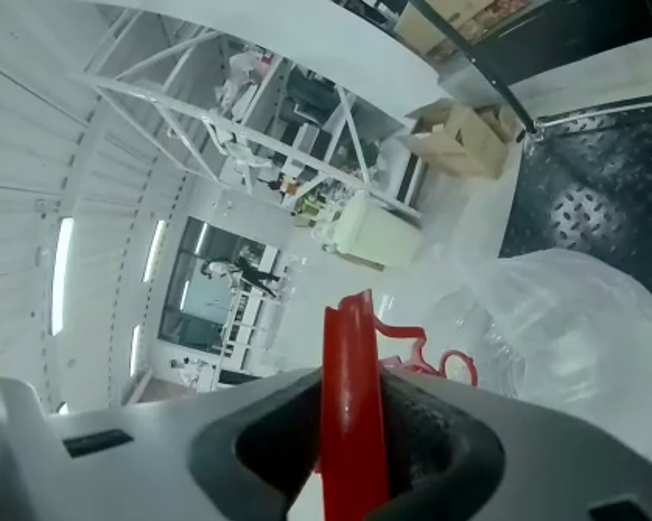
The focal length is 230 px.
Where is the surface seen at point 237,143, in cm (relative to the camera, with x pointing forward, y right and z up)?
(104.3, -43.9, 55.9)

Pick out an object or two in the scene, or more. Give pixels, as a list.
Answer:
- deck (640,201)

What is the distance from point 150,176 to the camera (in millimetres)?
3483

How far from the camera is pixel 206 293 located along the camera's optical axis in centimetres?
561.9

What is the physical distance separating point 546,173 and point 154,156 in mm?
4770

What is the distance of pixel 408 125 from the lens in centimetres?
106.2

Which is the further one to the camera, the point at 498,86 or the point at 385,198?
the point at 385,198

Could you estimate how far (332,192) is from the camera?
2276mm

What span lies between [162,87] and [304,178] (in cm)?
81.2

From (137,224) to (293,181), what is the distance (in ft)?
12.36

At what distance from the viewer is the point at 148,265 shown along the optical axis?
12.634 feet

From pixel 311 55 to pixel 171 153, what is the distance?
1.78 m

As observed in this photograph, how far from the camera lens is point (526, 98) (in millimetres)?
660

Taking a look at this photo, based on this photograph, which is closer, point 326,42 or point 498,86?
point 498,86

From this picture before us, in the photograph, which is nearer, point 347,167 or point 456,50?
point 456,50

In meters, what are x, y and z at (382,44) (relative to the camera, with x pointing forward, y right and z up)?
(0.805, 0.227, 0.978)

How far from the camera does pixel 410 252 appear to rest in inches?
46.38

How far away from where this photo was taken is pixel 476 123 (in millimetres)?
695
